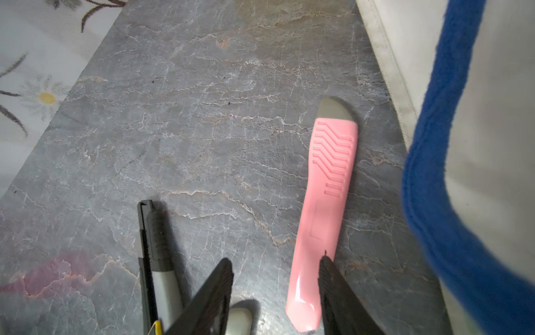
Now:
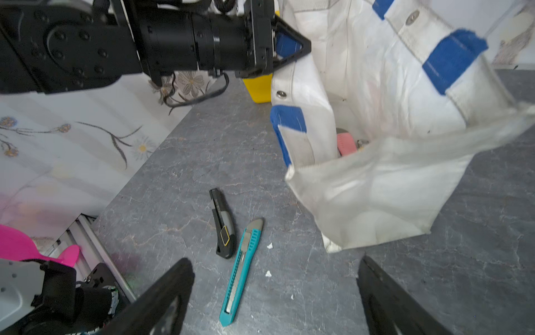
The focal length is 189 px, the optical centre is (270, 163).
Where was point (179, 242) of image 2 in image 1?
[87, 311]
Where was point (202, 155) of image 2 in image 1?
[132, 117]
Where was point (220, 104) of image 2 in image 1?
[167, 1]
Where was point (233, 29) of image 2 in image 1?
moved
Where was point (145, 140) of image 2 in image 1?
[47, 83]
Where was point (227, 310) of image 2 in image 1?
out of view
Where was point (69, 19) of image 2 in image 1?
moved
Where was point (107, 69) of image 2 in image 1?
moved
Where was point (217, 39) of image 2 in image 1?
moved
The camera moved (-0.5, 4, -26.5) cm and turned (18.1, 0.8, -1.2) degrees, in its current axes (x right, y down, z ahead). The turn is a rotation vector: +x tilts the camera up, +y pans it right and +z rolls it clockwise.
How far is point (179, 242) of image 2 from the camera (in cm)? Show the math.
In image 1: (87, 311)
Lens distortion: small, but non-square pixels can throw off triangulation
Depth by eye ≈ 40.8 cm
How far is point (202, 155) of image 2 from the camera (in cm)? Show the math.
In image 1: (132, 117)
Lens distortion: small
Corrected for the turn = (132, 117) rotated by (-18.1, -0.8, 1.2) degrees = (132, 175)
Shift in x = 132 - 202 = -70 px
Pixels from centre = 132 - 270 = -138 px
Depth = (focal length × move right - pixels from centre × move ahead) / shift = (189 × (-0.5) - (-138) × (-26.5)) / (-70) = (-94.5 - 3657) / (-70) = -3751.5 / (-70) = 53.6 cm
